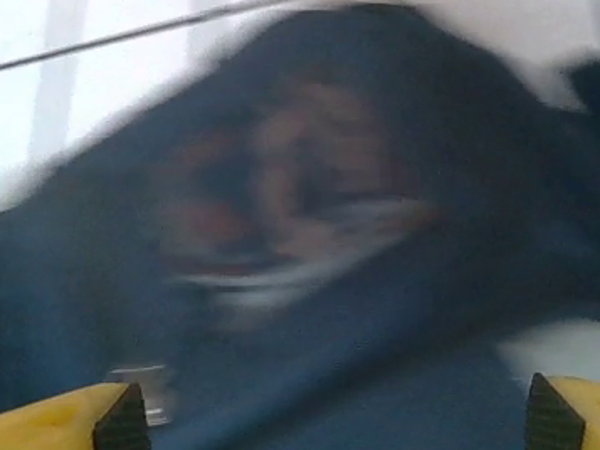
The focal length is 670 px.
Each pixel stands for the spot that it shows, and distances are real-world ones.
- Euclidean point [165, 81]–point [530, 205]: 206 mm.
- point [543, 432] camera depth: 88 mm.
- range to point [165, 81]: 356 mm.
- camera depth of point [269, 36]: 282 mm.
